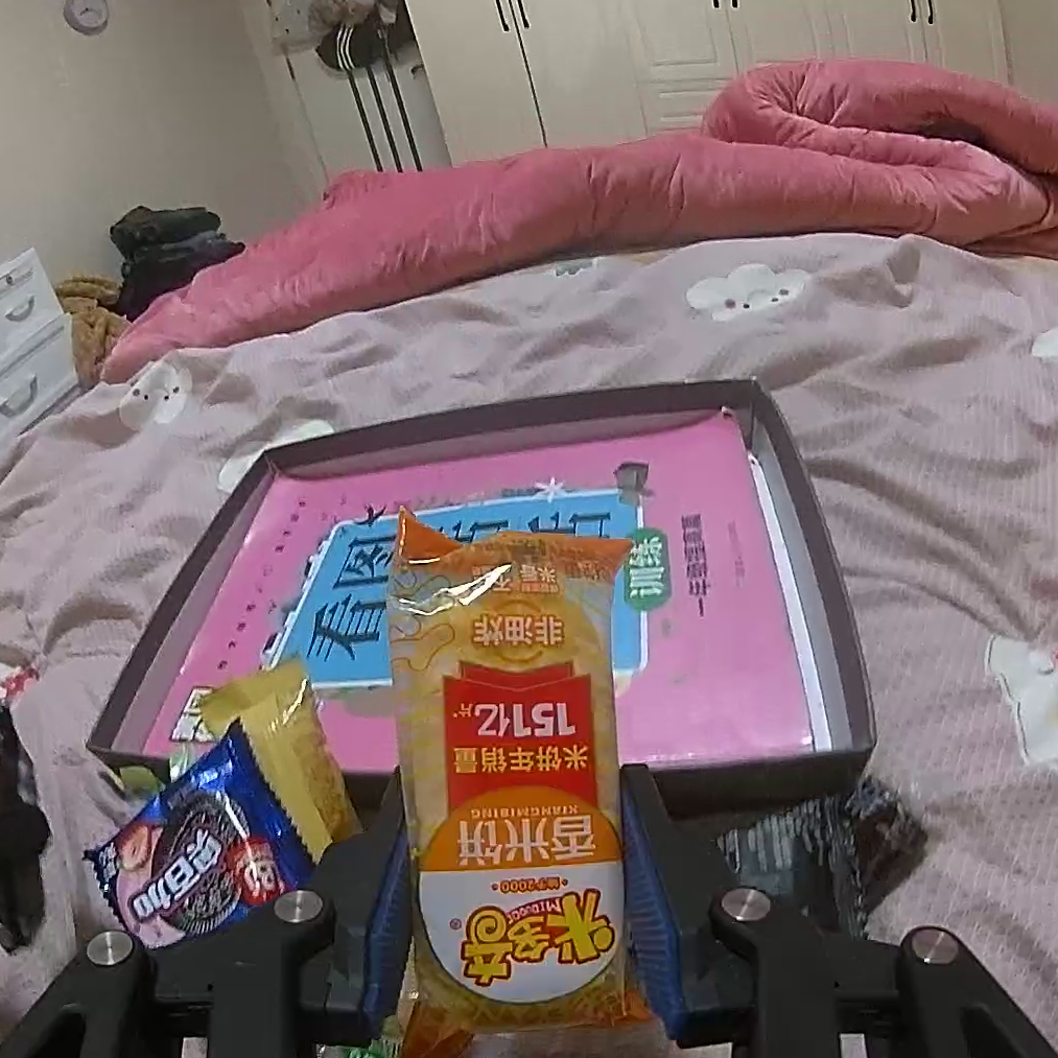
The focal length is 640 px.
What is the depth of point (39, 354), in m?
1.167
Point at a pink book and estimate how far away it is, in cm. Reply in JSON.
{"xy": [724, 654], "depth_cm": 23.1}
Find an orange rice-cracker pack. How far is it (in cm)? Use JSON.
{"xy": [517, 776], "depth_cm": 10.0}
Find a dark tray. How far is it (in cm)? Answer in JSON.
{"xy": [828, 640], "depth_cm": 21.2}
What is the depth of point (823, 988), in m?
0.057
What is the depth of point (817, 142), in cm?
63.5
